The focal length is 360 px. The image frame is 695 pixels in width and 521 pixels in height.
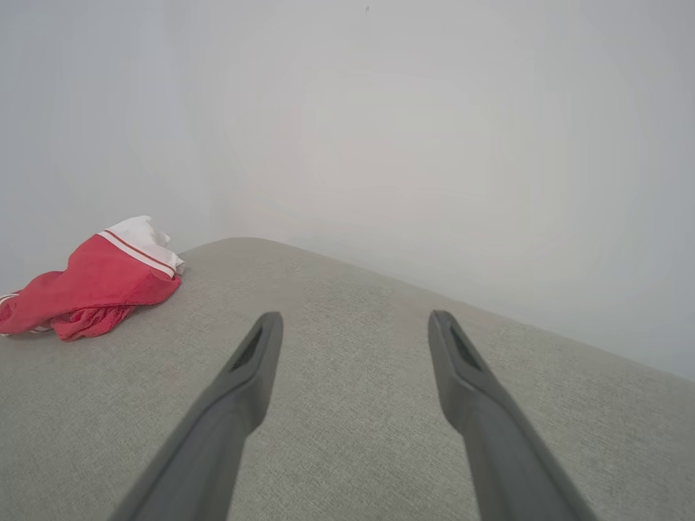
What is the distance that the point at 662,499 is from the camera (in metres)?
0.228

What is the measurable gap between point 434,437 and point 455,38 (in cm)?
47.0

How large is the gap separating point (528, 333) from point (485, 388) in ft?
1.174

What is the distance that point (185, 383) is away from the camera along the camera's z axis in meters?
0.332

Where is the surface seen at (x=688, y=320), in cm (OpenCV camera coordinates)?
(42.3, 7.5, 43.5)

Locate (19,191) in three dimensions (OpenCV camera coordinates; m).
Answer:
(-0.687, -0.145, 0.735)

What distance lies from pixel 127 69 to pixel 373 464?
96.3cm

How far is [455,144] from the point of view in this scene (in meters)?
0.516

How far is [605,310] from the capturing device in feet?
1.596

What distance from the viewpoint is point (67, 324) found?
40.4cm

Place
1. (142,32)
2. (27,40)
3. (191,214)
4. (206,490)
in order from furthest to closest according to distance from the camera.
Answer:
(191,214), (142,32), (27,40), (206,490)

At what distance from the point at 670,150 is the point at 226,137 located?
790 millimetres

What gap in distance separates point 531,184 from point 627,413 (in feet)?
0.970

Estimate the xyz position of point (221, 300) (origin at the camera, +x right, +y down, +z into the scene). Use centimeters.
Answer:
(-15.7, 5.1, 45.2)

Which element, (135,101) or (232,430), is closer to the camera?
(232,430)

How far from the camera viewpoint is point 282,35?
614 millimetres

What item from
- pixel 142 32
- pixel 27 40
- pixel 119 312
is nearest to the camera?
pixel 119 312

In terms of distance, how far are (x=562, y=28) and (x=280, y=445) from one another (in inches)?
20.22

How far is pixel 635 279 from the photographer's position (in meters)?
0.451

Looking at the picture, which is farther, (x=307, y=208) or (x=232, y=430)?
(x=307, y=208)

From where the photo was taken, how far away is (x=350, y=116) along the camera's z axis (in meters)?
0.597

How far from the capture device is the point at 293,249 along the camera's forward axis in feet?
1.944
